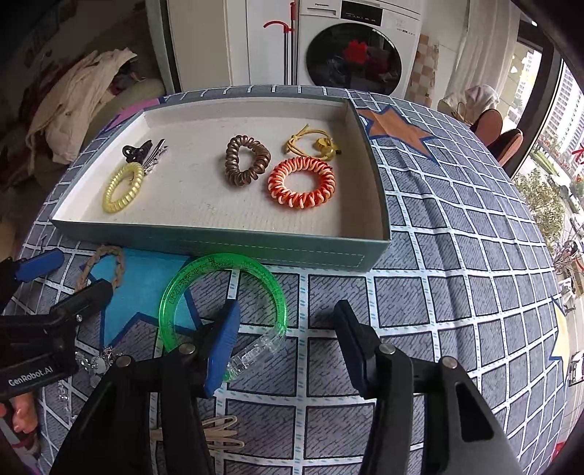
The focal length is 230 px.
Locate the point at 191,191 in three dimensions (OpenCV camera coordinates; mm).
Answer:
(-81, -50, 176)

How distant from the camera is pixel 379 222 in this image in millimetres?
129

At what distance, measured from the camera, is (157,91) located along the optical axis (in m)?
0.741

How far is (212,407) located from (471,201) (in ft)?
0.991

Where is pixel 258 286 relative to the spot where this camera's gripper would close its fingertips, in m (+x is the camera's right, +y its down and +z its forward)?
(-0.018, -0.014, 0.007)

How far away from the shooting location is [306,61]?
0.839 metres

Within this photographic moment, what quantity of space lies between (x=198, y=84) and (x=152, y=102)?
2.126ft

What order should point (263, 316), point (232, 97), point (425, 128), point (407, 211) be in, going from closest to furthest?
1. point (263, 316)
2. point (407, 211)
3. point (232, 97)
4. point (425, 128)

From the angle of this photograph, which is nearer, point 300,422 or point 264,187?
point 300,422

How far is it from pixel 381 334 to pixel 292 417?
0.070 m

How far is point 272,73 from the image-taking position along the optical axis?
96.3 cm

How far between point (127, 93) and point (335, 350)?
3.721ft

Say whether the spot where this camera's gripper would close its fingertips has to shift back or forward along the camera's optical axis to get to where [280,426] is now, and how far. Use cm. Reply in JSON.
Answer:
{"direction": "back", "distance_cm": 3.7}

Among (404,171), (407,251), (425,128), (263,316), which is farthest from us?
(425,128)

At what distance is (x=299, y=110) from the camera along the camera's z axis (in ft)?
0.788

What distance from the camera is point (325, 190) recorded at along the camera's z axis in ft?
0.528

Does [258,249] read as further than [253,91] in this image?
No

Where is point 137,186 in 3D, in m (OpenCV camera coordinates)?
(-0.138, -0.058, 0.170)

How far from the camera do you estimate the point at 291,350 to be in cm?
11.6

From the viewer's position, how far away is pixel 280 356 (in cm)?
11.5

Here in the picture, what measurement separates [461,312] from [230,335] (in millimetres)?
156

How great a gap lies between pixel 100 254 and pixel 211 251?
108 millimetres

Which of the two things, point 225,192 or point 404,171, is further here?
point 404,171

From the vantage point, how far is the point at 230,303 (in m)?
0.114

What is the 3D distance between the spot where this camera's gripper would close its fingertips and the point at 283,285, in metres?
0.016

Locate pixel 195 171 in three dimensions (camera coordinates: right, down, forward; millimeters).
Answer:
(-85, -74, 190)

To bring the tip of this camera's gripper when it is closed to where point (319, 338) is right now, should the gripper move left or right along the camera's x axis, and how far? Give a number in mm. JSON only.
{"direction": "right", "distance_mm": 18}
